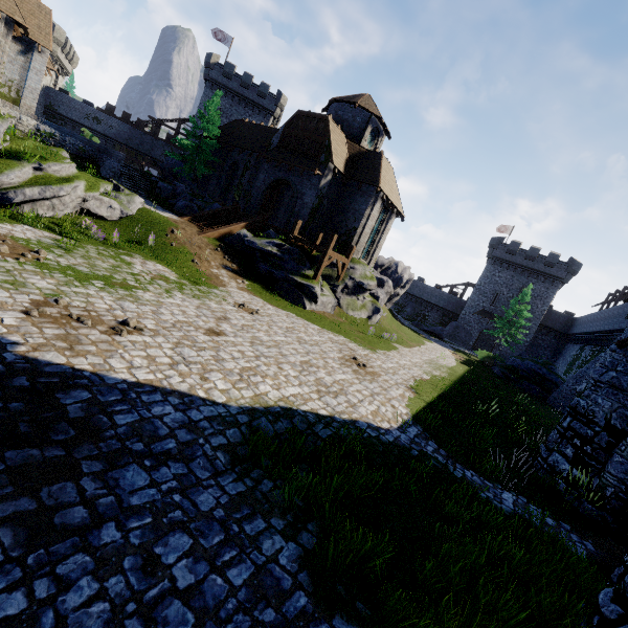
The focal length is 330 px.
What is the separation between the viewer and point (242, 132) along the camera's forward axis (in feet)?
112

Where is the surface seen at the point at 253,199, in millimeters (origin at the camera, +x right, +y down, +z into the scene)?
(-4996, -9532, 28029)

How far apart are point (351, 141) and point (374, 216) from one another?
6.58 m

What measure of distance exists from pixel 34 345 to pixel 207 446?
3.45 m

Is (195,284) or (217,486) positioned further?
(195,284)

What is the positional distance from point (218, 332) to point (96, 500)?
6634 mm

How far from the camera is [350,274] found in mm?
24756

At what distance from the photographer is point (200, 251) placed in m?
19.3

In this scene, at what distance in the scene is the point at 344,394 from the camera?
392 inches

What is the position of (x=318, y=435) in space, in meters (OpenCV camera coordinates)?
(0.11, 2.68, 7.35)

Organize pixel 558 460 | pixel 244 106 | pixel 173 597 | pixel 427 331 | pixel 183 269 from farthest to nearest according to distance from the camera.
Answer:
pixel 244 106 → pixel 427 331 → pixel 183 269 → pixel 558 460 → pixel 173 597

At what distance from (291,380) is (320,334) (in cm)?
686

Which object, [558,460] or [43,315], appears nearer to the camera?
[43,315]

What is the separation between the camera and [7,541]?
309 cm

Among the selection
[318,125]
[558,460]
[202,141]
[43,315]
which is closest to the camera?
[43,315]

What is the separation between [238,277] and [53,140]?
22852mm

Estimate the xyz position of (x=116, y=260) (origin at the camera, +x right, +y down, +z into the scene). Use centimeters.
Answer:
(-782, -214, 1342)

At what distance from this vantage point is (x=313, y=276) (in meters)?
21.6

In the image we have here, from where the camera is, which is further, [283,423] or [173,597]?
[283,423]

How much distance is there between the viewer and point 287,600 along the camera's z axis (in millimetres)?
3823

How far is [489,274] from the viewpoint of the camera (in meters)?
50.5

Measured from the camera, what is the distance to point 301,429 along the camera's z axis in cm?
738

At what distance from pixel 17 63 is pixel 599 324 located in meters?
55.7
